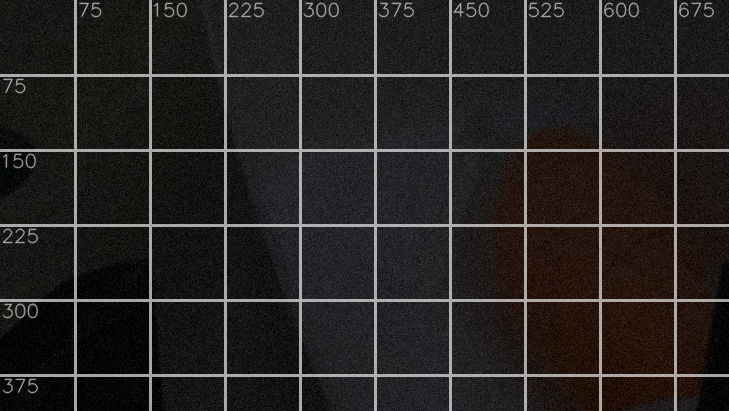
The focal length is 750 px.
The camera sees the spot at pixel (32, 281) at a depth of 31 centimeters.
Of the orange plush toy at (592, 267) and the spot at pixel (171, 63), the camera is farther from the spot at pixel (171, 63).
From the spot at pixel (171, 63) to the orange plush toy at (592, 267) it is 24 centimeters.
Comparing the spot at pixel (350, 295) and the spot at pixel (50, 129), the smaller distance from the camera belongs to the spot at pixel (350, 295).
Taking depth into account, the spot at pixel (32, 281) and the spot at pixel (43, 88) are 12 centimeters apart.
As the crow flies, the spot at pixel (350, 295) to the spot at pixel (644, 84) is 15 centimeters.
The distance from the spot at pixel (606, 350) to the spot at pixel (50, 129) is 27 centimeters.
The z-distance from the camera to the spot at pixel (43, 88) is 38 centimeters.
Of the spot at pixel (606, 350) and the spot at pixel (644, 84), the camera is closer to the spot at pixel (606, 350).
